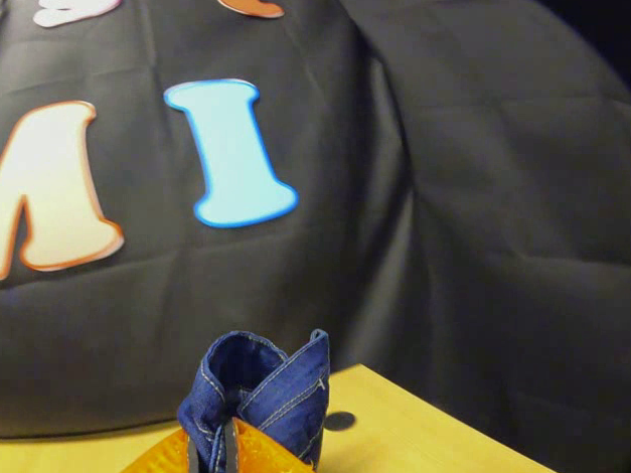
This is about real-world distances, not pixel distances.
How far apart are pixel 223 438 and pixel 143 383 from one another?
0.438m

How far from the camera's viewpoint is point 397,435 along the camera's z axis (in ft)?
1.273

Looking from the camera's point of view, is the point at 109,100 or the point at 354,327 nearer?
the point at 109,100

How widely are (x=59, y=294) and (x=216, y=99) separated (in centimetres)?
46.2

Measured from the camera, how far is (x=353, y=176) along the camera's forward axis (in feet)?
2.172

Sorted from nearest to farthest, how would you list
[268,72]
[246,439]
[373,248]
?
[246,439] < [268,72] < [373,248]

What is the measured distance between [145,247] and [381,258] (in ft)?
1.630

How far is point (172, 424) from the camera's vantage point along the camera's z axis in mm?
431

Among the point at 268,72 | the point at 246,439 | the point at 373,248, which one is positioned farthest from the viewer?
the point at 373,248

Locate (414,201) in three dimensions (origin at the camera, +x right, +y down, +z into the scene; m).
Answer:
(0.252, -0.102, 0.783)

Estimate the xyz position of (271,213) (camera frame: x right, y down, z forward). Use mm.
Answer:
(-75, -44, 551)

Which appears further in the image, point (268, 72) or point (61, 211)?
point (268, 72)

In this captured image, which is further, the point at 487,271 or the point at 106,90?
the point at 487,271

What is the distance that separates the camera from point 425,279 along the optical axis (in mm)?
795

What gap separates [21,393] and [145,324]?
27.8 centimetres

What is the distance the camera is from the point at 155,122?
1.500 ft

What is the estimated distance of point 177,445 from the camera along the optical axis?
90mm

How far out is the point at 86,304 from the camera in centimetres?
37.9

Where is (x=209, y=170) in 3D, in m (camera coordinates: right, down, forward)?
(-0.165, -0.126, 0.499)

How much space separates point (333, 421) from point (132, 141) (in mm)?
608

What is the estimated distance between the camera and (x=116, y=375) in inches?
15.55

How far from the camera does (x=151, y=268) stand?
1.436ft

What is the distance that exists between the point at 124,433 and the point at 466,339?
808mm
